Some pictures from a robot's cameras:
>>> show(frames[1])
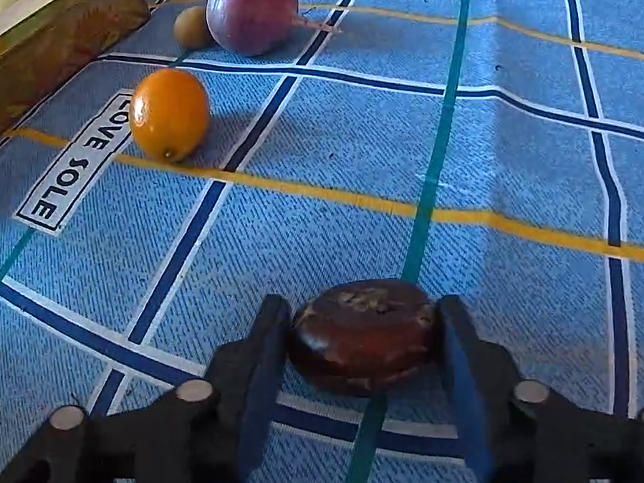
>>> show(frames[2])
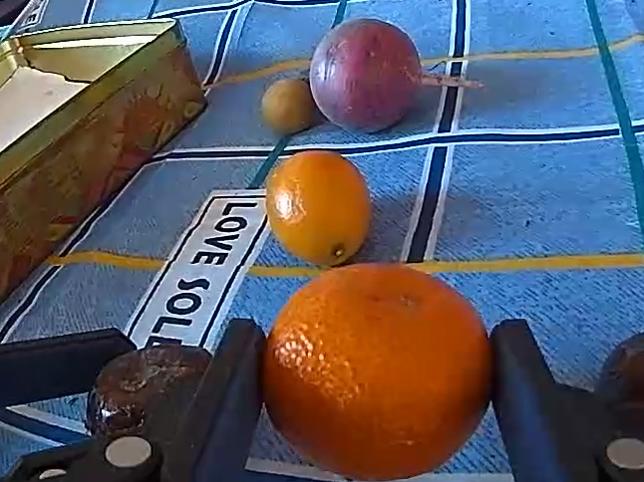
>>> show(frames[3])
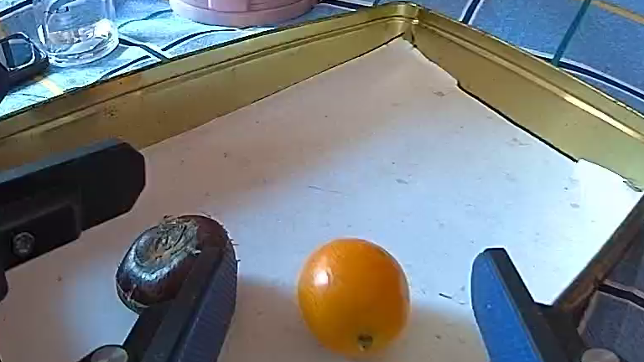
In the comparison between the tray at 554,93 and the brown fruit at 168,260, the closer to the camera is the brown fruit.
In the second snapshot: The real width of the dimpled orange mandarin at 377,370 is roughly 0.042 metres.
